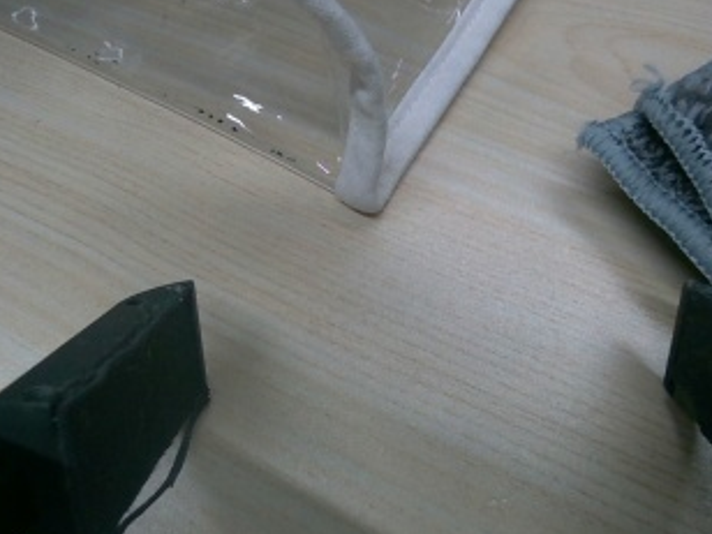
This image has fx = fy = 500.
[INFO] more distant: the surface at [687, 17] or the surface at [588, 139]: The surface at [687, 17]
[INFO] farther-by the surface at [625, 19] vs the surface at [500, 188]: 0.025 metres
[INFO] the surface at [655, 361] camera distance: 0.096 metres
